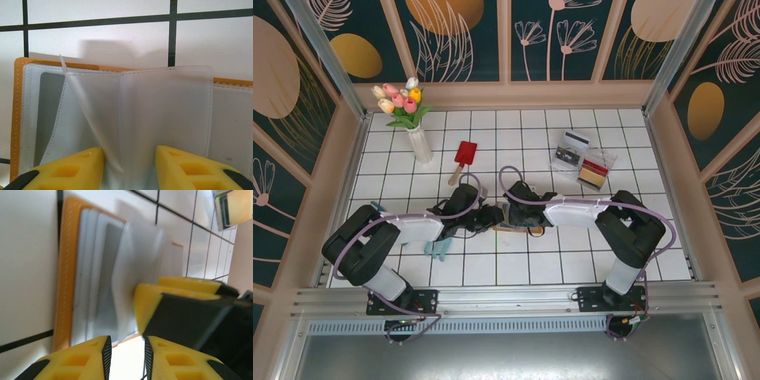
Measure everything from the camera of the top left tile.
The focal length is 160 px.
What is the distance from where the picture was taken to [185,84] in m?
0.080

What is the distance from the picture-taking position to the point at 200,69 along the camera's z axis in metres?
0.080

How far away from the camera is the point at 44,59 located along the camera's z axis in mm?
105

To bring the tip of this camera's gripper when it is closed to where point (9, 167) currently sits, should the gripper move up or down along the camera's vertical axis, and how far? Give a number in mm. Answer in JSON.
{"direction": "down", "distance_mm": 20}

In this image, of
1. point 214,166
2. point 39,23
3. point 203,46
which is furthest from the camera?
point 39,23

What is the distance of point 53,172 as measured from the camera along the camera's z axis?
0.211 ft

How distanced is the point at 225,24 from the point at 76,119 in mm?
98

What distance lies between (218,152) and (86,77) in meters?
0.082

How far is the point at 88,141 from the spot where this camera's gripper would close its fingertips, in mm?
26

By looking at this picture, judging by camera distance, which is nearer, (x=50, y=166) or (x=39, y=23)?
(x=50, y=166)

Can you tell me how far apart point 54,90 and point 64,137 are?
0.029m

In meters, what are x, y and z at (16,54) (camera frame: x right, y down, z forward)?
(-0.079, -0.030, 0.111)

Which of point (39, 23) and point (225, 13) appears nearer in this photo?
point (225, 13)

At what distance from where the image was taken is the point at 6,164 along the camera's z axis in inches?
4.71

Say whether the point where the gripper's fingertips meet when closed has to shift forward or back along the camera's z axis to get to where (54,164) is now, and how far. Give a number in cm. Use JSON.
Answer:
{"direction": "back", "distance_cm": 2.4}

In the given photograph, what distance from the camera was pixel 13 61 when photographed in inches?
4.42

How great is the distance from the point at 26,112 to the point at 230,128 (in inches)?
4.78

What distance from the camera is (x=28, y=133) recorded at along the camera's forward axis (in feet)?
0.336

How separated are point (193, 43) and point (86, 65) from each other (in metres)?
0.064

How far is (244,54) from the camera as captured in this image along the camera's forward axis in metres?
0.082

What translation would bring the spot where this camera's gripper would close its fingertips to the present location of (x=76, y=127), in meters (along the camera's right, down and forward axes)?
(-0.032, -0.016, 0.000)

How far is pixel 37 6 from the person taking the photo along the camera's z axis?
0.345ft

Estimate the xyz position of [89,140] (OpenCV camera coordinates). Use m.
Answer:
(-0.022, 0.026, 0.093)

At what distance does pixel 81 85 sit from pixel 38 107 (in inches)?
1.34

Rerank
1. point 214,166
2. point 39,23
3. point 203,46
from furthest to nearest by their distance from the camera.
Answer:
point 39,23
point 203,46
point 214,166

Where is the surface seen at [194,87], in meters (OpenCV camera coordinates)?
(0.035, -0.005, 0.080)
